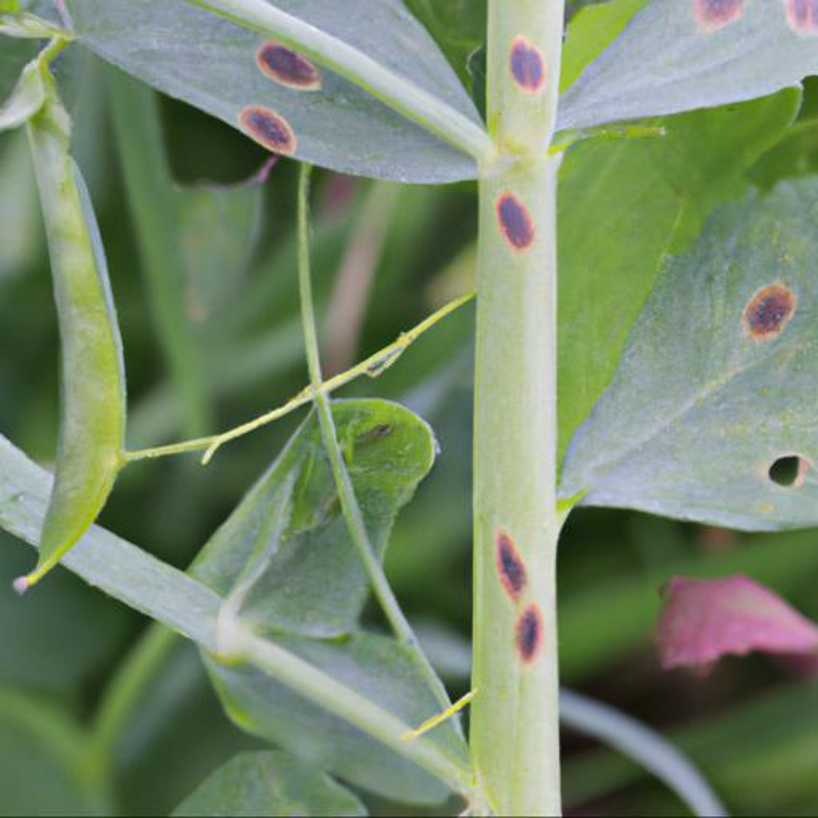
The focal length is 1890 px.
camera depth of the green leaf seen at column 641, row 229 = 17.6 cm
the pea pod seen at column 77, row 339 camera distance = 15.1 cm
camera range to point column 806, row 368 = 17.1 cm
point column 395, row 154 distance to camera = 16.3 cm
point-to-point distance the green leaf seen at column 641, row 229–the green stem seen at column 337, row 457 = 3.8 cm
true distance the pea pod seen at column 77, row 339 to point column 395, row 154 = 3.2 cm
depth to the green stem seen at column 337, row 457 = 16.1 cm
